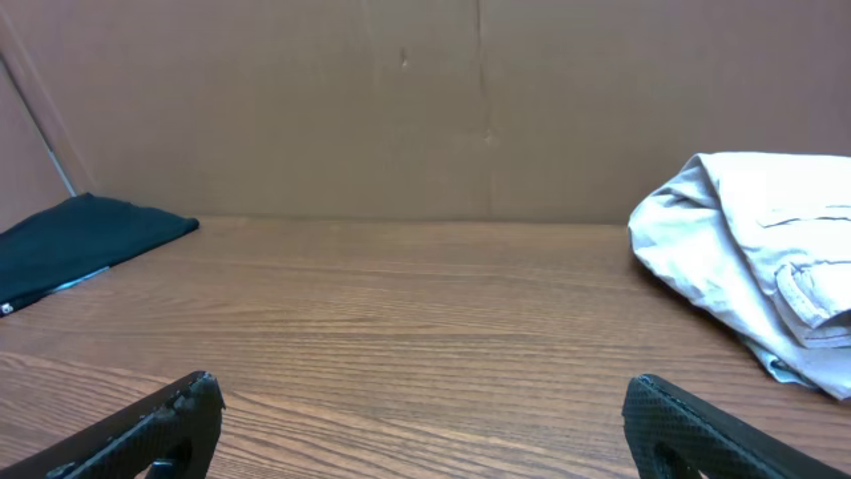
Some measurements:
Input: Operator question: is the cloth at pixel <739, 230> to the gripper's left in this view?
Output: no
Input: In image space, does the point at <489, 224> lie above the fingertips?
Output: yes
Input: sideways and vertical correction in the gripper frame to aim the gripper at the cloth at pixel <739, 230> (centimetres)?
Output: 27 right / 7 down
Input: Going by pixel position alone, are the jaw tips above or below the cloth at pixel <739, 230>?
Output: below
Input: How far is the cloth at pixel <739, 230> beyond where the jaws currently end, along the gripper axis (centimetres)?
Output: 26
